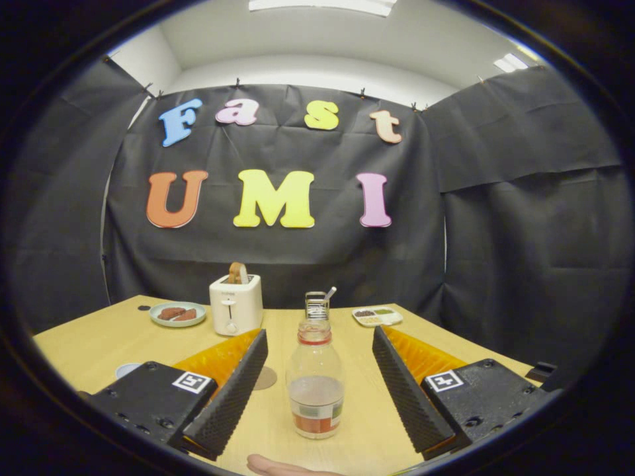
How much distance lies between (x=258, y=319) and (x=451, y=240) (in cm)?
100.5

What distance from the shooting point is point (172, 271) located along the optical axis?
0.778 m

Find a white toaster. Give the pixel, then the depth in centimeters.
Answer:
[236, 303], 49.8 centimeters

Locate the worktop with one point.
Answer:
(88,344)

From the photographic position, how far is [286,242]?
0.880 metres

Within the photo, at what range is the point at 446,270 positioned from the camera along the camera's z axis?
1003mm

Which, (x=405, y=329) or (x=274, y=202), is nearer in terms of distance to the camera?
(x=405, y=329)

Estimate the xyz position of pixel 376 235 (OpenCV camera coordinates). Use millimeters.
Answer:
(265, -13, 957)

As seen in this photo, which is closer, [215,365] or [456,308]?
[215,365]

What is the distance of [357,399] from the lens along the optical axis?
264 mm

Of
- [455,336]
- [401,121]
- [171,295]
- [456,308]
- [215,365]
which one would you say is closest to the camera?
[215,365]

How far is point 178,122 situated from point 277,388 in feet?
4.557

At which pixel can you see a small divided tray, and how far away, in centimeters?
(376, 317), 63.0 centimeters

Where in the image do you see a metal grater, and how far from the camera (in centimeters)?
(316, 305), 63.5 centimeters

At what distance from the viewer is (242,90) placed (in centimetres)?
93.7

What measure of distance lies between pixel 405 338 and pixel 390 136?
124.7cm

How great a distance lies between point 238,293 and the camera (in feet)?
1.641

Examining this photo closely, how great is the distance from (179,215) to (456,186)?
1354mm

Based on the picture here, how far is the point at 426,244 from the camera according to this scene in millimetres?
998

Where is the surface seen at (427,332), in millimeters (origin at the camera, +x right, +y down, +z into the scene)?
(322, 312, 517)

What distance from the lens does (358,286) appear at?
922 millimetres

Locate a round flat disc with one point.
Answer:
(264, 377)

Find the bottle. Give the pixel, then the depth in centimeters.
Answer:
(315, 379), 16.1 centimeters
